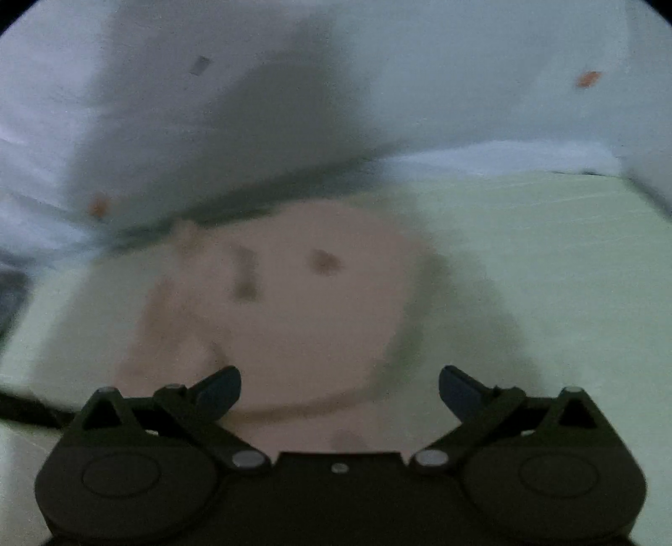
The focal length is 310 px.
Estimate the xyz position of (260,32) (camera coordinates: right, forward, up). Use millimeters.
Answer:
(-100, 269, 307)

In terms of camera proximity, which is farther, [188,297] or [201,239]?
[201,239]

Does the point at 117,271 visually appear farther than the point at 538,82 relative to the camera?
Yes

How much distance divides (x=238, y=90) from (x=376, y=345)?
356 mm

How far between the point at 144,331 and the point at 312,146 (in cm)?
31.8

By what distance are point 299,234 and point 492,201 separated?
23.4 centimetres

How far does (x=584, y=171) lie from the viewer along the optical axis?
1.222 ft

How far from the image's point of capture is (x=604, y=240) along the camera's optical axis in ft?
0.820

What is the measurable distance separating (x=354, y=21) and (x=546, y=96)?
0.965 ft

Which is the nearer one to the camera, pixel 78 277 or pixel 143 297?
pixel 143 297

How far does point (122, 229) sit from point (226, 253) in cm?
30.1

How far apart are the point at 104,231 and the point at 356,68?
0.531 m

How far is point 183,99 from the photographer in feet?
1.060

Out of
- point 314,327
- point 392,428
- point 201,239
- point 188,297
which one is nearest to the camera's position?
point 392,428

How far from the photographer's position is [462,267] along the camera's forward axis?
26.3 cm

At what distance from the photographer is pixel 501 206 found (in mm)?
327

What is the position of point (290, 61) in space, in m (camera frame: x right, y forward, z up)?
(-0.068, 0.307, 0.282)

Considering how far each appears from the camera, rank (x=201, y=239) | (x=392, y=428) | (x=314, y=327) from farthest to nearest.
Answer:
(x=201, y=239)
(x=314, y=327)
(x=392, y=428)

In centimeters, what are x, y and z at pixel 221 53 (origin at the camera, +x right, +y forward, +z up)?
(-15.2, 28.1, 29.1)

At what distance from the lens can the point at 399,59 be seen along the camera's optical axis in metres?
0.313

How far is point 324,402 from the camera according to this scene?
0.192 m

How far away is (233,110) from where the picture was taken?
351mm

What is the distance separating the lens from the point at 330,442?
0.561 ft
